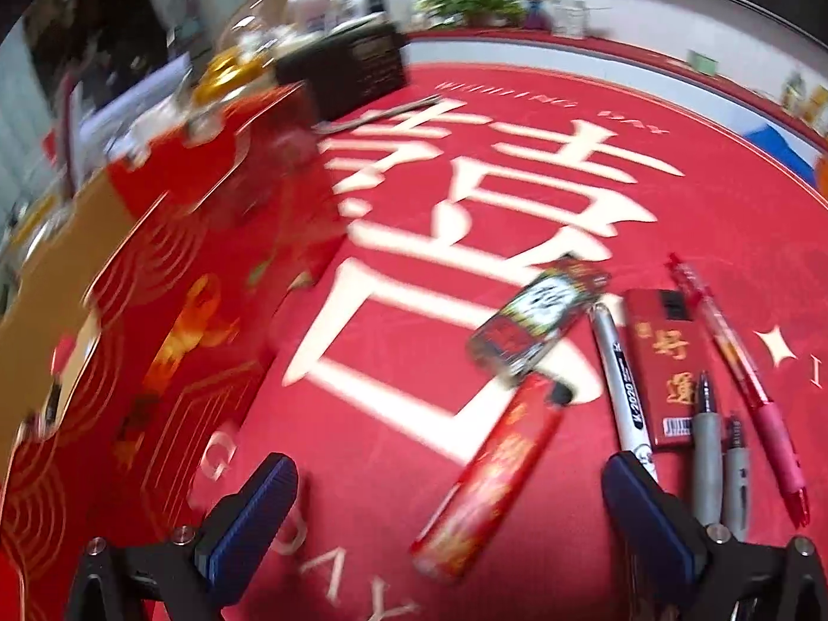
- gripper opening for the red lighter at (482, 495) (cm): 1.8
